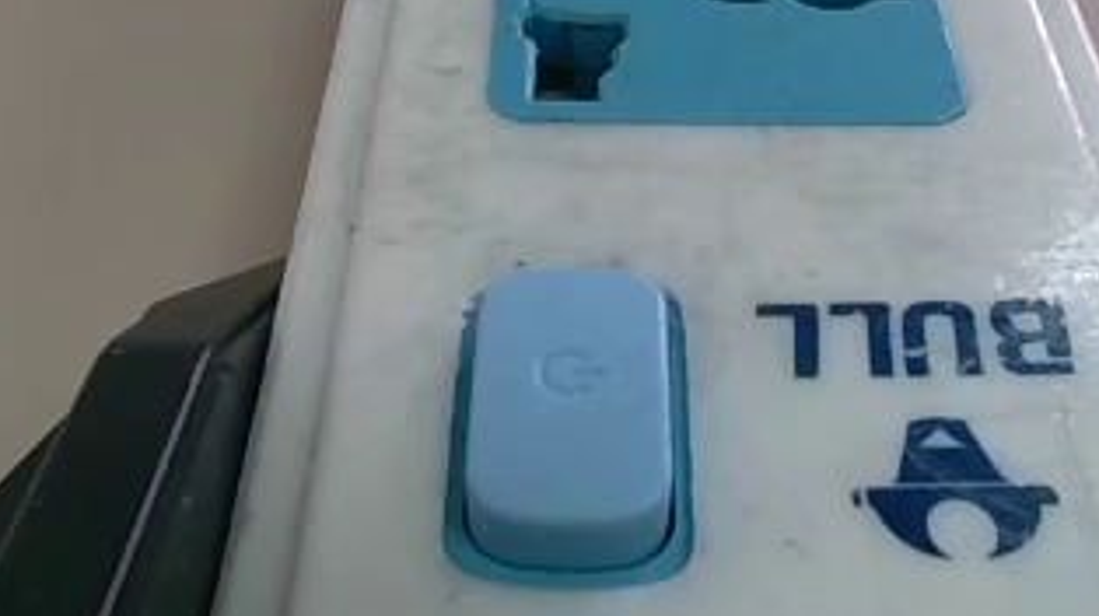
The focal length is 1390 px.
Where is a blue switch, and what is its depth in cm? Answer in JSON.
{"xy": [568, 442], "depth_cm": 7.2}
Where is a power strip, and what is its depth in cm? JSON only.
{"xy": [757, 572], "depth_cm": 7.0}
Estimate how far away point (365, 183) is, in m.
0.091
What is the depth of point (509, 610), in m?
0.069
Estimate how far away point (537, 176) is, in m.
0.091
